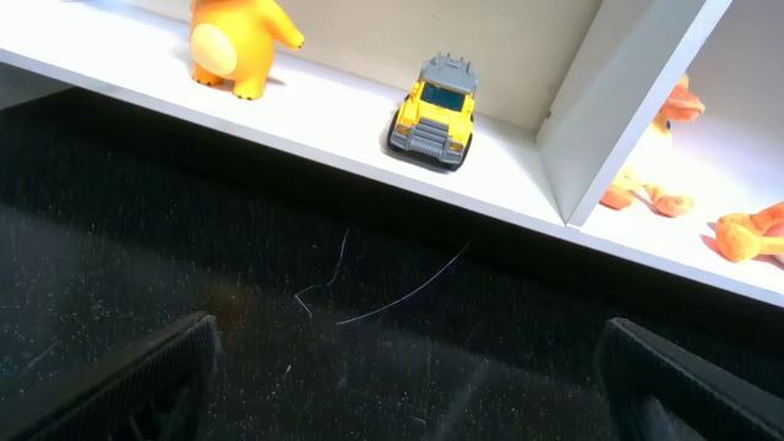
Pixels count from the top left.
how much do we shift the wrist sideways to center the fingers on the orange-yellow duck at (234, 43)
a) 13.2 cm to the right b) 13.2 cm to the left
Answer: b
Does the robot need to move its hand up or down, as its camera sees things, to point at the divider at (625, 103)?
a) down b) up
Answer: b
how far left-right is the divider at (625, 103) relative to the hand
a) 14.9 cm to the right b) 14.9 cm to the left
Answer: a
relative position of the yellow truck at (437, 112) wrt fingertips in gripper coords
a) 2.5 cm to the left / 1.5 cm up / 23.0 cm forward b) 2.5 cm to the right / 1.5 cm up / 23.0 cm forward
Answer: b
How far to go forward till I'm level with the divider at (625, 103)?
a) 12.8 cm b) 21.2 cm
Answer: b
Where along the depth axis is the orange-yellow duck at (234, 43), counting from the camera?
a) 58.2 cm b) 30.5 cm
Answer: b
